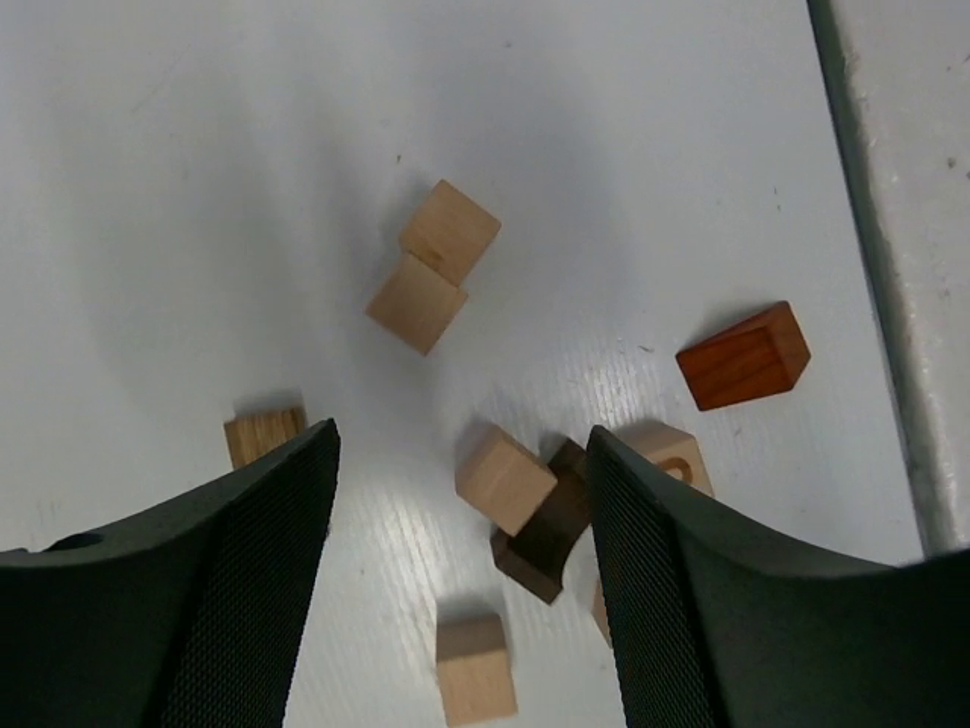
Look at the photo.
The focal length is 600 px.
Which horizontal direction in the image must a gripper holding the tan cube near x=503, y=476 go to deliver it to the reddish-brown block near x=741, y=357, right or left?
Right.

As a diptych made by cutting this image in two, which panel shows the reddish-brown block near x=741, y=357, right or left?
Right.

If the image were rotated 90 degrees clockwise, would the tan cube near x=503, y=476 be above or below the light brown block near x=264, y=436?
Below.

